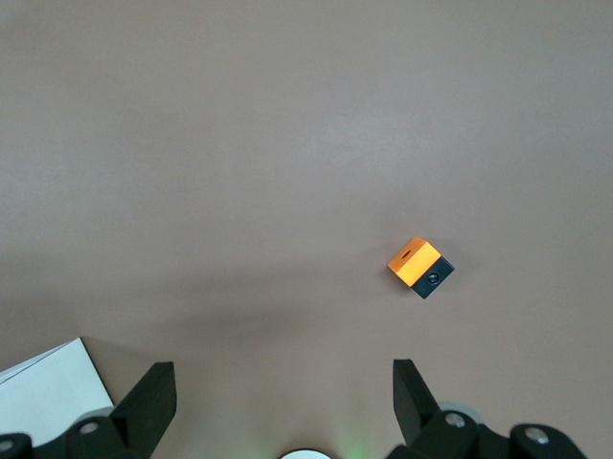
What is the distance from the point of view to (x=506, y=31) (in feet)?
2.023

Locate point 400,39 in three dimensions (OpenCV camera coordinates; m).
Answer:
(0.156, -0.324, 0.622)

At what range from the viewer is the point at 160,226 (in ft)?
2.185

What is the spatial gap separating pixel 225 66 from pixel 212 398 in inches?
23.86

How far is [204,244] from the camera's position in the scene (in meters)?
0.668

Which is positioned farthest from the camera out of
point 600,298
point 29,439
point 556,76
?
point 600,298

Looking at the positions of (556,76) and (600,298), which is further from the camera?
(600,298)

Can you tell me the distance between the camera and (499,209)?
0.649 meters

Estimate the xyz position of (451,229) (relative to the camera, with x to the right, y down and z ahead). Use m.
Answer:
(0.253, -0.002, 0.655)

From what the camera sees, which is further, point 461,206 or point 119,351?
point 119,351

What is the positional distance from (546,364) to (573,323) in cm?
9.0

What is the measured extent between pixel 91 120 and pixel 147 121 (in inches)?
3.92

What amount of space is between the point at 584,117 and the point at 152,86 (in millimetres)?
746

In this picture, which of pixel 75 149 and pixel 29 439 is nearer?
pixel 29 439

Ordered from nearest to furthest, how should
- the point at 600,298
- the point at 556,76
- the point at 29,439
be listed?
the point at 29,439 < the point at 556,76 < the point at 600,298

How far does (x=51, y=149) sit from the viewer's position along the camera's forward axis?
25.79 inches

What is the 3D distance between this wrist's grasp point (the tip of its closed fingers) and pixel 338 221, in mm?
504

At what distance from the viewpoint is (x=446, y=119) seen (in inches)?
24.99

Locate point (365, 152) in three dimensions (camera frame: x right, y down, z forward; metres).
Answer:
(0.098, -0.137, 0.644)

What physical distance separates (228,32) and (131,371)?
64.0 cm

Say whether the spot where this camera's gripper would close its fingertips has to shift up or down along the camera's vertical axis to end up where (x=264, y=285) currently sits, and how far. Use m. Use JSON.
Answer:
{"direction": "down", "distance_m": 0.039}

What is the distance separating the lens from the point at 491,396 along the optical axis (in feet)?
2.257

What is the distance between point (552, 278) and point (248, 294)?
1.798 ft

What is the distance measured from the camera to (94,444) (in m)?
0.097

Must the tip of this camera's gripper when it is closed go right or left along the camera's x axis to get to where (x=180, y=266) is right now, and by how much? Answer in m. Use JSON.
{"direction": "left", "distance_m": 0.222}

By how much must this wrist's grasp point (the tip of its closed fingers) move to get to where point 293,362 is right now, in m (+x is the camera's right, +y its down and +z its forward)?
(-0.017, 0.186, 0.525)

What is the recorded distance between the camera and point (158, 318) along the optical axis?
0.684 m
